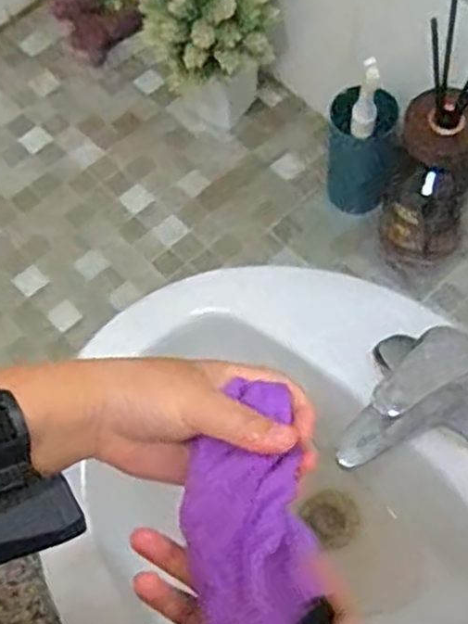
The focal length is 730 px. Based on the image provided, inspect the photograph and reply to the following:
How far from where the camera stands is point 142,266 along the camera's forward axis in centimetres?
71.6

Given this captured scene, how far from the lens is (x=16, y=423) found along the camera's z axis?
0.384 m

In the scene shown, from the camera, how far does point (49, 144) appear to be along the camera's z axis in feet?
2.605

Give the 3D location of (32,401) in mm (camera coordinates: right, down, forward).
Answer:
(-108, 49, 396)

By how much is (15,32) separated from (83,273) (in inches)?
12.43

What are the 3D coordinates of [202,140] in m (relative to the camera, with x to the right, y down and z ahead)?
(-0.031, -0.167, 0.782)

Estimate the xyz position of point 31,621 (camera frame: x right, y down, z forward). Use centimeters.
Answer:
(-16.4, 24.8, 56.1)

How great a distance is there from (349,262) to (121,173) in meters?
0.247

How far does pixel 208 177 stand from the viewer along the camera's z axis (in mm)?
761

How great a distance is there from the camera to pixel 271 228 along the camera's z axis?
72.8 cm

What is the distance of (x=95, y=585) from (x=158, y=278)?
11.24 inches

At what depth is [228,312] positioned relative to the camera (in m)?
0.683

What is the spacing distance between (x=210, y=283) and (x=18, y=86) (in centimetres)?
31.5

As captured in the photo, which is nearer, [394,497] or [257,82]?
[394,497]

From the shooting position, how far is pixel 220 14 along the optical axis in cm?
66.3

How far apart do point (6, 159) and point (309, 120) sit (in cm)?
30.9

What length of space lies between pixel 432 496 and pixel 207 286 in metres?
0.286

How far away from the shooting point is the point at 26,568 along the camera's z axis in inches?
22.81

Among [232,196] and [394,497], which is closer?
[394,497]

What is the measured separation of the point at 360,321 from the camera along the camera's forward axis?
2.194ft
